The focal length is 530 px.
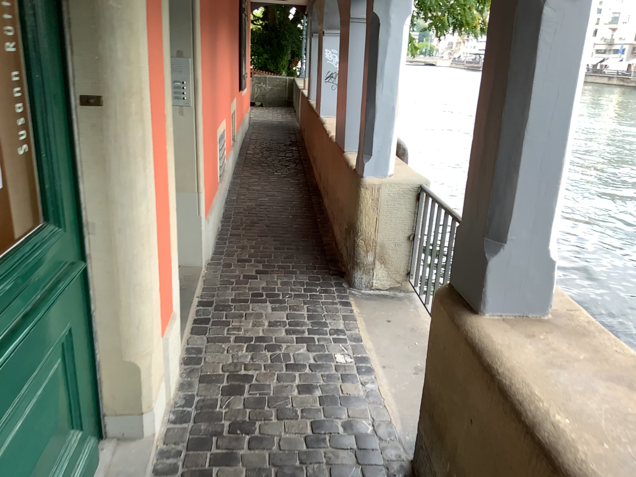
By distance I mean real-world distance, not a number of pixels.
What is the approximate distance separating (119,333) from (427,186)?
2179 mm

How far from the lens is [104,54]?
1.57m

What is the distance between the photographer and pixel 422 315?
324 cm

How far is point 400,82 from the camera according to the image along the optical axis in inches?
124

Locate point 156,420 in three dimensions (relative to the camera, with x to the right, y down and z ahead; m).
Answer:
(-0.62, 0.72, 2.09)

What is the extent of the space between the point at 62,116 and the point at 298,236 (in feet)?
9.90

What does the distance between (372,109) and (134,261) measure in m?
1.93

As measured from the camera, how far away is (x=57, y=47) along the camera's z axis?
1.47 m

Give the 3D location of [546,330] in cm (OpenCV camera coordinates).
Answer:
(66, 26, 149)

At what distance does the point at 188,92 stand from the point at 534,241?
2.12 meters

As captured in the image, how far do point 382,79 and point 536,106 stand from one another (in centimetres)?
184

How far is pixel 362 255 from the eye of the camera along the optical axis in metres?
3.49

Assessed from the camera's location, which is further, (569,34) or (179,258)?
(179,258)

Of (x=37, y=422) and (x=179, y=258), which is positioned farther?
(x=179, y=258)

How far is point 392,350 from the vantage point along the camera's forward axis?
2.80 m

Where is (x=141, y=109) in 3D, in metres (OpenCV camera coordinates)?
(-0.54, -0.41, 1.68)

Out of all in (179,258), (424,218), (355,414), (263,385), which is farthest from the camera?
(424,218)

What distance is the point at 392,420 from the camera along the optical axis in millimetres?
2254

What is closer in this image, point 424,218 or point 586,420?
point 586,420

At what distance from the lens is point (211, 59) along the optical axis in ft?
12.2

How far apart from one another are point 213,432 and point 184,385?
36 cm

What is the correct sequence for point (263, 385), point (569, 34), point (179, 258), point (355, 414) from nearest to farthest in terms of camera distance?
point (569, 34) → point (355, 414) → point (263, 385) → point (179, 258)

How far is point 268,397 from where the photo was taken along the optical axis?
2.34 meters
